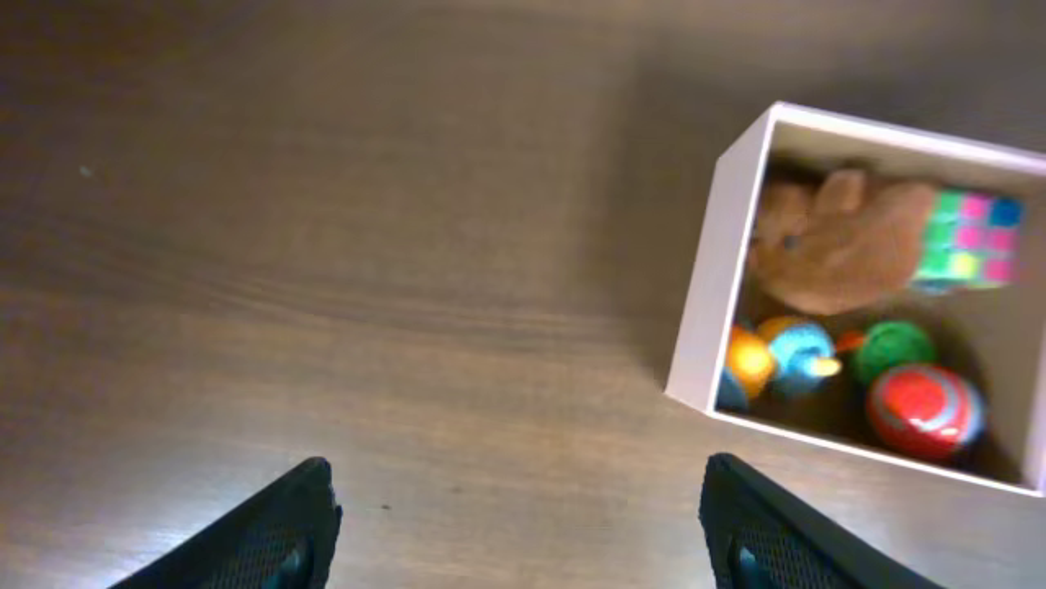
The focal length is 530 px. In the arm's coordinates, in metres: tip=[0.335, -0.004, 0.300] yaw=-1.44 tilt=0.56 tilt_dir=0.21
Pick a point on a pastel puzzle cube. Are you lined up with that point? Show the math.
Pastel puzzle cube: at (974, 220)
Where the gripper would land: (542, 380)
Offset right in the picture ≈ 0.283 m
Offset up in the picture ≈ 0.110 m
Picture right, in the arm's axes = (cos(yaw), sin(yaw)) = (cos(-1.44), sin(-1.44)) = (0.130, -0.991)
Picture up, in the arm's axes = (-sin(yaw), cos(yaw)) = (0.991, 0.130)
Move = offset right × picture right + offset up × picture up = 0.283 × (0.130, -0.991) + 0.110 × (0.991, 0.130) = (0.146, -0.266) m
Goal = tip + move = (0.335, -0.004) + (0.146, -0.266) = (0.481, -0.270) m
Distance to move = √(0.146² + (-0.266)²) = 0.303 m
Lined up (within 0.02 m)? 0.303 ≥ 0.02, so no
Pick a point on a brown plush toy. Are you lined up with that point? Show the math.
Brown plush toy: at (837, 231)
Where the gripper would land: (542, 380)
Offset right in the picture ≈ 0.180 m
Offset up in the picture ≈ 0.096 m
Picture right, in the arm's axes = (cos(yaw), sin(yaw)) = (cos(-1.44), sin(-1.44)) = (0.130, -0.991)
Picture up, in the arm's axes = (-sin(yaw), cos(yaw)) = (0.991, 0.130)
Move = offset right × picture right + offset up × picture up = 0.180 × (0.130, -0.991) + 0.096 × (0.991, 0.130) = (0.119, -0.166) m
Goal = tip + move = (0.335, -0.004) + (0.119, -0.166) = (0.454, -0.170) m
Distance to move = √(0.119² + (-0.166)²) = 0.204 m
Lined up (within 0.02 m)? 0.204 ≥ 0.02, so no
